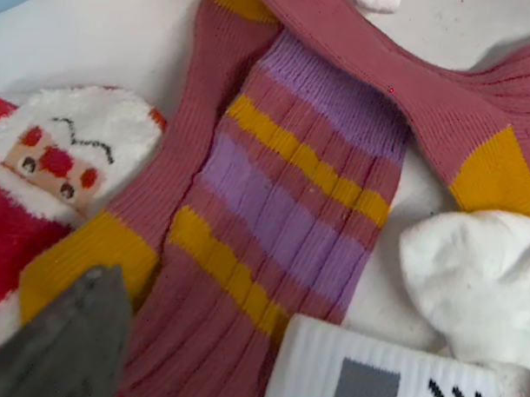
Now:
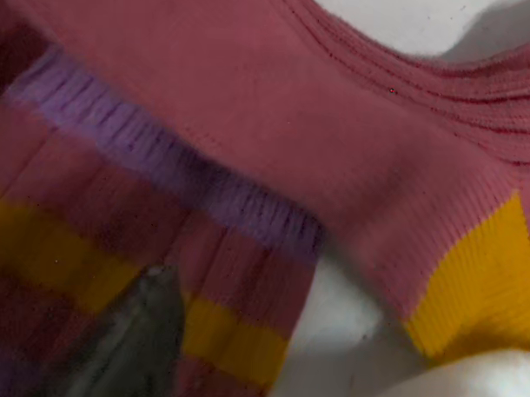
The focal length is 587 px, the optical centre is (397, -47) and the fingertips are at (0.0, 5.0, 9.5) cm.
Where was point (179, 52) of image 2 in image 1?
[330, 34]
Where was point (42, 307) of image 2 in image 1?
[275, 159]
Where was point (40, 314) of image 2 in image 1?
[275, 162]
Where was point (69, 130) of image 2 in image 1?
[281, 83]
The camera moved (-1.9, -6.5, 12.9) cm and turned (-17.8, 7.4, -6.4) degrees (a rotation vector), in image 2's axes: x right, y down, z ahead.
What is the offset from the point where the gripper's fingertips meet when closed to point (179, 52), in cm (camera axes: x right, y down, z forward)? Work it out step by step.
Same point in image 1: (330, 34)
Lens distortion: small
Without the rotation = (330, 34) rotated by (17.8, -7.4, 6.4) degrees = (252, -163)
Shift in y = -163 - 52 = -215 px
Pixels from centre = -163 - (-47) = -116 px
Depth = (focal length * move down - pixels from centre * move ahead) / shift = (587 * (-6.5) - (-116) * 12.9) / (-215) = (-3815.5 - (-1496.4)) / (-215) = -2319.1 / (-215) = 10.8 cm
Right of the camera = (x - centre x) * depth / focal length = (179 - 397) * 10.8 / 587 = -4.0 cm
Down from the camera = (y - centre y) * depth / focal length = (52 - (-47)) * 10.8 / 587 = 1.8 cm
Offset = (right, down, depth) - fingertips = (-4.0, 1.8, 10.8) - (0.0, 5.0, 9.5) = (-4.0, -3.2, 1.3) cm
Between the fingers? no
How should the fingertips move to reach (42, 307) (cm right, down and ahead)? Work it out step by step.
Same point in image 1: (275, 159)
Lens distortion: small
Without the rotation = (275, 159) rotated by (17.8, -7.4, 6.4) degrees = (190, -46)
Shift in y = -46 - 307 = -353 px
Pixels from centre = -46 - (-47) = 1 px
Depth = (focal length * move down - pixels from centre * move ahead) / shift = (587 * (-6.5) - 1 * 12.9) / (-353) = (-3815.5 - 12.9) / (-353) = -3828.4 / (-353) = 10.8 cm
Right of the camera: about -6.6 cm
Down from the camera: about 6.1 cm
Offset = (right, down, depth) - fingertips = (-6.6, 6.1, 10.8) - (0.0, 5.0, 9.5) = (-6.6, 1.1, 1.3) cm
Between the fingers? no
